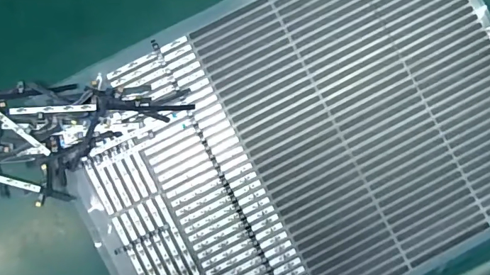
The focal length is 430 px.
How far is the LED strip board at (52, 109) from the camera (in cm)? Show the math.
Endpoints: (9, 111), (96, 109)
Physical size ≈ 5.9 cm
Size in pixels = √((96 − 9)² + (111 − 109)²) = 87 px
Depth = focal length × physical size ÷ size in pixels = 430 × 5.9 ÷ 87 = 29.2 cm
